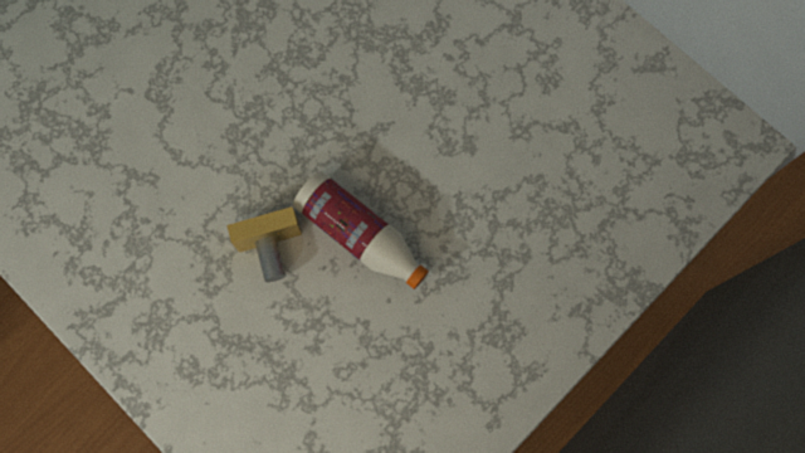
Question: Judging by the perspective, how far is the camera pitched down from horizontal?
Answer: Approximately 76°.

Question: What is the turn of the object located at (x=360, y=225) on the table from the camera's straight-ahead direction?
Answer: Approximately 50°.

